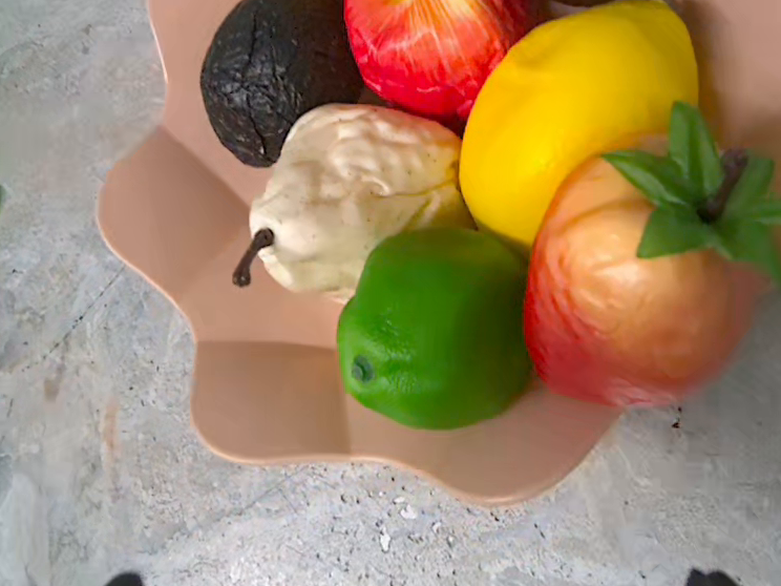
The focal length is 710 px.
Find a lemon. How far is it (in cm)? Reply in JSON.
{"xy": [574, 110], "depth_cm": 19.4}
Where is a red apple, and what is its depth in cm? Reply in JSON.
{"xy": [424, 36], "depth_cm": 22.6}
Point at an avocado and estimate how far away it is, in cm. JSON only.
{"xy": [274, 60], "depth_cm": 24.4}
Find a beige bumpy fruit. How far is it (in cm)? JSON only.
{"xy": [358, 199], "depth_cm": 21.0}
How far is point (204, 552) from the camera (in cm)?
28.1
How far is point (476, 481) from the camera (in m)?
0.181
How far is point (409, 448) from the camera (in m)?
0.201
